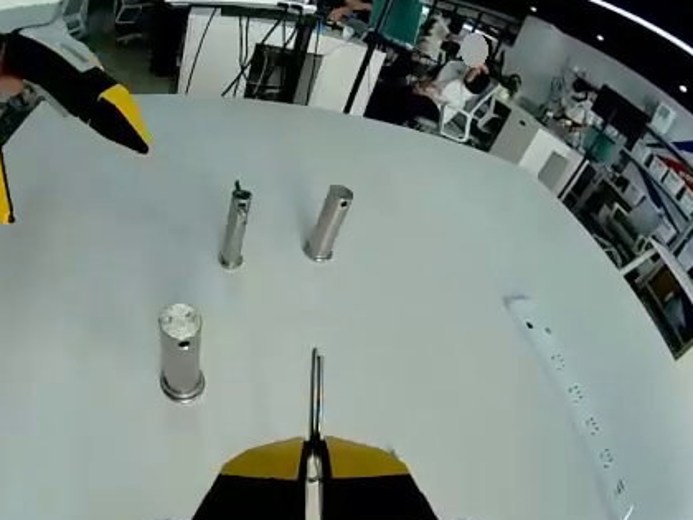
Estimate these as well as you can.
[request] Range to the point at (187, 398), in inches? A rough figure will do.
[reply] Roughly 7 in from the viewpoint.
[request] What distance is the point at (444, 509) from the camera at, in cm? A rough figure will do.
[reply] I'd estimate 18 cm.
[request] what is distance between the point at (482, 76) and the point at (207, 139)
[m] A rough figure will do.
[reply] Close to 2.45 m.
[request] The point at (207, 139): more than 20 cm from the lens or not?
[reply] yes
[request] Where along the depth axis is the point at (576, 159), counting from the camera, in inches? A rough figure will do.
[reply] It's 120 in away.
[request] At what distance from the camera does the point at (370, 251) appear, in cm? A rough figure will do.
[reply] The camera is 33 cm from the point at (370, 251).
